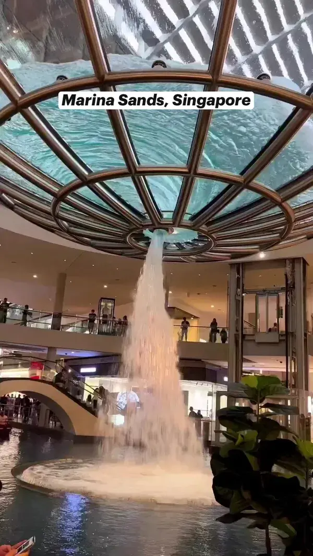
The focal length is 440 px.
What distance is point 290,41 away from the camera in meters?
5.03

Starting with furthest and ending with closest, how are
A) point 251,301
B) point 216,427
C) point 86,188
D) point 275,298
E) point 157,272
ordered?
point 251,301
point 275,298
point 216,427
point 157,272
point 86,188

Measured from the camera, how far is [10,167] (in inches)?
305

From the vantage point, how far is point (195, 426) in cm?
1925

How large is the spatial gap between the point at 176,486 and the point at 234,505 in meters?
6.59

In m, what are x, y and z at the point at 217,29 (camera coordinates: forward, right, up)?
(4.62, 0.63, 2.59)

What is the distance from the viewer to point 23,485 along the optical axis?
7828 millimetres

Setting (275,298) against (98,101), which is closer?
(98,101)

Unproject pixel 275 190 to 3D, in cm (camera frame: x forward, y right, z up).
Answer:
(822, 221, 162)

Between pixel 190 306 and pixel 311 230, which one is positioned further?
pixel 190 306

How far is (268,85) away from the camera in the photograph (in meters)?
5.18

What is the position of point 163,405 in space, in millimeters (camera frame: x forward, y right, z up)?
(13180, 209, -3784)

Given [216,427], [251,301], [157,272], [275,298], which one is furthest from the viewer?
[251,301]

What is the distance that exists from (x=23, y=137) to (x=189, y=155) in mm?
2768

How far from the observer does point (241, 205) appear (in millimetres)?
9266

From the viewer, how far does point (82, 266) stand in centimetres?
2444

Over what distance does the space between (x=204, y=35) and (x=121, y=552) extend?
5.56 m

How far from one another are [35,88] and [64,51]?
90 centimetres

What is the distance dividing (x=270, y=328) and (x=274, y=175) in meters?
15.1

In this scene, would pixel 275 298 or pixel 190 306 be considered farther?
pixel 190 306

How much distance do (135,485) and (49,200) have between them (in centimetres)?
606

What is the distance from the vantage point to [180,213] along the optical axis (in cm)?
913

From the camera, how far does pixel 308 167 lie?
7.54m
